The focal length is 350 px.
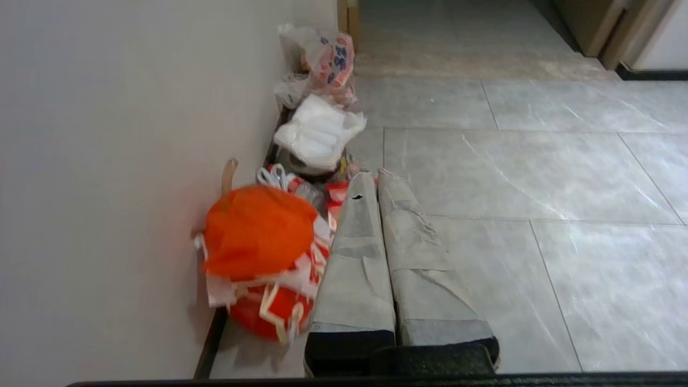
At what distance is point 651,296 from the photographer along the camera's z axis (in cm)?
79.8

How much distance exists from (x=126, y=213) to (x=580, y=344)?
34.80 inches

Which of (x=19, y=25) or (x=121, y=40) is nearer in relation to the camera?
(x=19, y=25)

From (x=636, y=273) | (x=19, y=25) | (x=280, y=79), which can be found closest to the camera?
(x=19, y=25)

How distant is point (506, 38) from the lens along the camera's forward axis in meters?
1.72

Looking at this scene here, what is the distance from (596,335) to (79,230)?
94.8 cm

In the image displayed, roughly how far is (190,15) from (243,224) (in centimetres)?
38.6

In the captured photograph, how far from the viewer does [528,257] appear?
87.8 centimetres

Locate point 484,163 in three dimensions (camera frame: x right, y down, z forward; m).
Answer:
(0.448, -0.114, 1.116)

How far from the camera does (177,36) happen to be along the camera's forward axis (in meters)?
0.58

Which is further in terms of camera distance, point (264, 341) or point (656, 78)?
point (656, 78)

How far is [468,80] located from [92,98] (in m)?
1.39

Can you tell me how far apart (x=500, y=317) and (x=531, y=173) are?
51.4 centimetres

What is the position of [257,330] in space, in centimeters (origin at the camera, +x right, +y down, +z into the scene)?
(-18.7, 28.5, 75.3)

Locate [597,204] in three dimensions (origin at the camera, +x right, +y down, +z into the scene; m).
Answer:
(0.723, 0.016, 0.988)

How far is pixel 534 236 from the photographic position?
92.0cm

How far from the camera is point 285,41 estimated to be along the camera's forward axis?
1219mm

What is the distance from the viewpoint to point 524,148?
1159mm

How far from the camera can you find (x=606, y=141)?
1.17 meters

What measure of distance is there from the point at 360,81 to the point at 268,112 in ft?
1.75

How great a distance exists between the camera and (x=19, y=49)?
326 mm

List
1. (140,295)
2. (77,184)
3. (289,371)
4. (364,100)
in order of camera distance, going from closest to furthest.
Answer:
(77,184) → (140,295) → (289,371) → (364,100)

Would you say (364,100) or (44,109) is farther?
(364,100)
